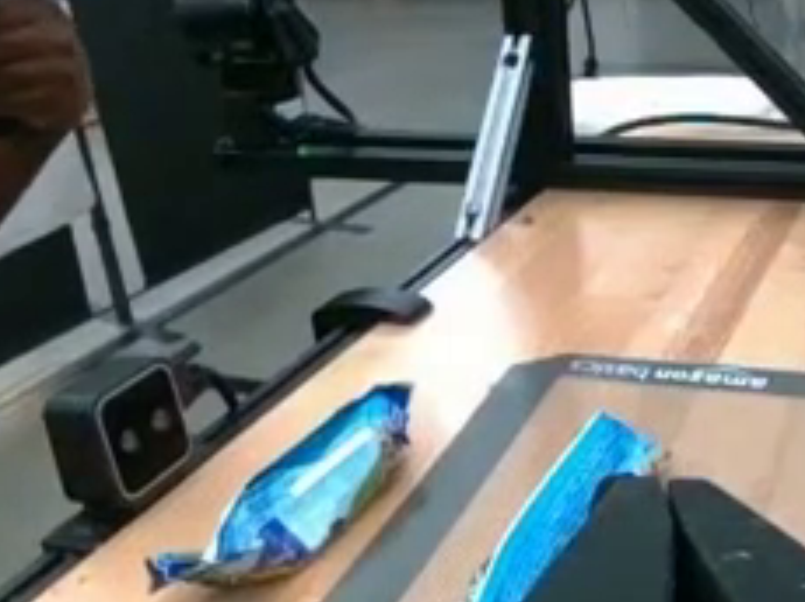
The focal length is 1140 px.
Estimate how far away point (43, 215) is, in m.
2.698
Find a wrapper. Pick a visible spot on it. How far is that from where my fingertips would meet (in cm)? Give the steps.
Where the fingertips would meet: at (664, 529), depth ≈ 10.9 cm
Wrapper: at (295, 502), depth ≈ 40.0 cm
Ahead = object depth - fingertip depth = 40.0 - 10.9 = 29.1 cm
Right of the fingertips ≈ -10.1 cm
Down from the fingertips ≈ 4.0 cm
Straight-line distance = sqrt(ahead^2 + right^2 + down^2) = sqrt(29.1^2 + (-10.1)^2 + 4.0^2) = 31.1 cm
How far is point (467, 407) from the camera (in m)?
0.510
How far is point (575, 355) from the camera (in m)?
0.554
